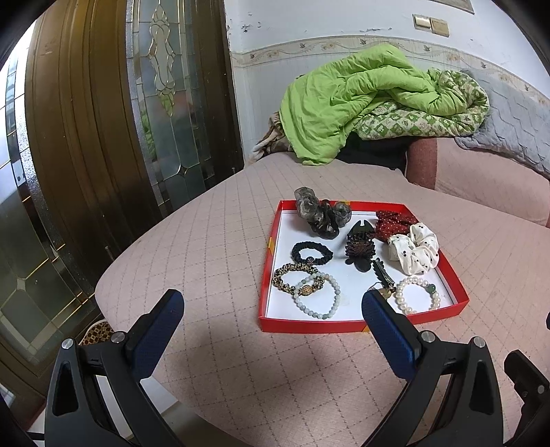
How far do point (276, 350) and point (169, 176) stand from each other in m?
0.827

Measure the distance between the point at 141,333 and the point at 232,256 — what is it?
26.0cm

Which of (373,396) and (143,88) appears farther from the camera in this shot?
(143,88)

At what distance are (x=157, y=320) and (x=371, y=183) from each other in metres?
0.585

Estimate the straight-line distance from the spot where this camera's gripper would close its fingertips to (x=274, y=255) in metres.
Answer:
0.176

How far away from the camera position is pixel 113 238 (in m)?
0.610

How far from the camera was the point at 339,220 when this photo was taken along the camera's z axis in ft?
1.032

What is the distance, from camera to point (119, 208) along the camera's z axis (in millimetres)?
616

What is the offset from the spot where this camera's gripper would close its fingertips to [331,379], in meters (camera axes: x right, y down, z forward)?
(0.056, 0.108, 0.030)

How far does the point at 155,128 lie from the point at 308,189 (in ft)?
2.295

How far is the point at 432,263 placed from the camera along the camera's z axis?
0.796 feet

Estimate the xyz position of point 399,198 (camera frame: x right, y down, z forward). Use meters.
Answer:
(0.322, -0.082, 0.468)

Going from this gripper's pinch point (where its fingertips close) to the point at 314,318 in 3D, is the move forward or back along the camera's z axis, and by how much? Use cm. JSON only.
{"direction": "forward", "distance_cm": 8.9}

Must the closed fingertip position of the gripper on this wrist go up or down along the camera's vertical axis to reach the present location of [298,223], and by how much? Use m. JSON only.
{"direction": "up", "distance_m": 0.048}

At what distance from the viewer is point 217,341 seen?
0.208 meters

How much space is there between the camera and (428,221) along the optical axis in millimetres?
374

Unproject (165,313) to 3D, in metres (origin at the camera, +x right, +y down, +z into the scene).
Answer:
(-0.051, 0.039, 0.085)

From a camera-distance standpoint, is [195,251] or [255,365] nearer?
[255,365]

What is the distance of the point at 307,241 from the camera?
32.0 cm

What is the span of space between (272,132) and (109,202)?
0.664 m

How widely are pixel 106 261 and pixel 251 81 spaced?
111.3 centimetres

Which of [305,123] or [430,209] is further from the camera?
[305,123]

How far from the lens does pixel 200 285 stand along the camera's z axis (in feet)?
0.911

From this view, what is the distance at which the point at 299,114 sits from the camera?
2.155 ft

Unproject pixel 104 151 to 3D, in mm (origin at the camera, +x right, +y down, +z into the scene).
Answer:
(-571, -268, 506)

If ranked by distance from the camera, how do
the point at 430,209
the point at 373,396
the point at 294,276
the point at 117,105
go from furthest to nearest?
the point at 117,105
the point at 430,209
the point at 294,276
the point at 373,396

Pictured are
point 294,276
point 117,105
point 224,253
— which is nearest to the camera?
point 294,276
